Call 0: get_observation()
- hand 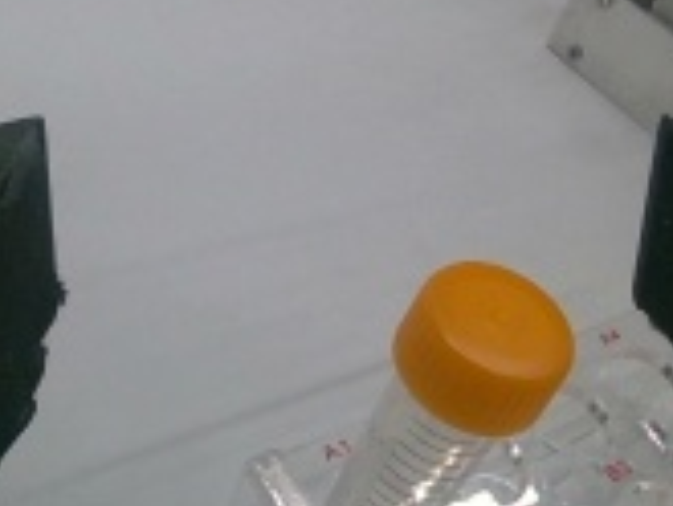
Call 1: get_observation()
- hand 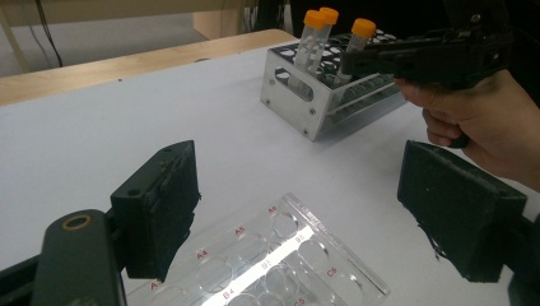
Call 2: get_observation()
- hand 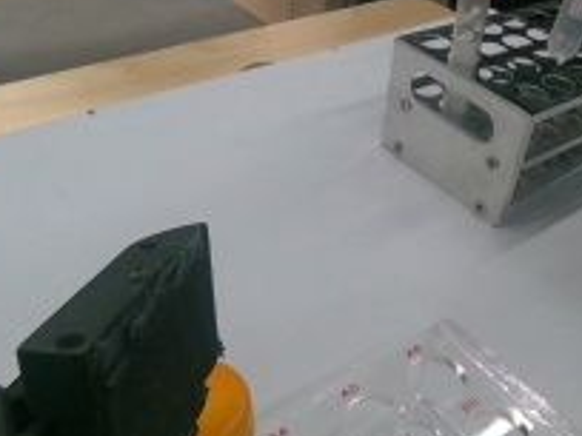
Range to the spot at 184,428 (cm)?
~8.3 cm
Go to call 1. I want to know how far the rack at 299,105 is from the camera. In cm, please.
~32.5 cm
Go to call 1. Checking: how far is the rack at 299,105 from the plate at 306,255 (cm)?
~20.8 cm
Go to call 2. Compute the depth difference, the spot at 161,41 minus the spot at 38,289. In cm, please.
~183.6 cm
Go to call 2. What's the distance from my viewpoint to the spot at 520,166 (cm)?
~31.5 cm
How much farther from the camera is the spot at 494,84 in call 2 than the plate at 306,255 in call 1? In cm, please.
16.6 cm
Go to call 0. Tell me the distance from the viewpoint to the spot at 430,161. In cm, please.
~34.4 cm
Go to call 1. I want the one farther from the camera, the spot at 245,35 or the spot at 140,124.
the spot at 245,35
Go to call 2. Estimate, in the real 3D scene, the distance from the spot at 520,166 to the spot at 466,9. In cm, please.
~8.6 cm
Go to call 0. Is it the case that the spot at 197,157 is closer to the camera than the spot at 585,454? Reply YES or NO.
NO
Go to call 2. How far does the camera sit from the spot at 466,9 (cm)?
~31.6 cm
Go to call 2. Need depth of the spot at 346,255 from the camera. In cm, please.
~32.2 cm
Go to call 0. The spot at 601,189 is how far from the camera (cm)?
~36.3 cm
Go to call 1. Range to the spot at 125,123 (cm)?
~30.8 cm
